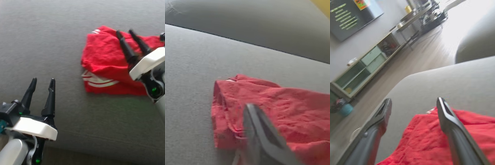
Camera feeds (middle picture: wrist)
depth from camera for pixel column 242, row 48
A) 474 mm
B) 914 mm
A
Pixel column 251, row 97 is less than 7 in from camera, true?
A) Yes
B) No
B
